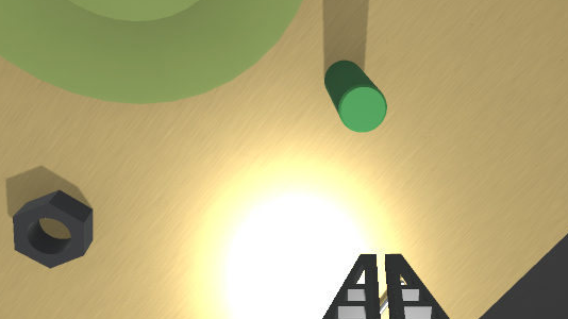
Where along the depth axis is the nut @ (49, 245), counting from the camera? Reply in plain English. It's about 34.5 centimeters away.
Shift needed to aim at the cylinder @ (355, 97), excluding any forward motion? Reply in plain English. Needs 0.7 centimeters left and 1.2 centimeters up to point at the cylinder @ (355, 97).
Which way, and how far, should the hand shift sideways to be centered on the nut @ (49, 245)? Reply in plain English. 19.8 centimeters left or so.
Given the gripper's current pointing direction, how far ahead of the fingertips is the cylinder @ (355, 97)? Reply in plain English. Something like 11.8 centimeters.
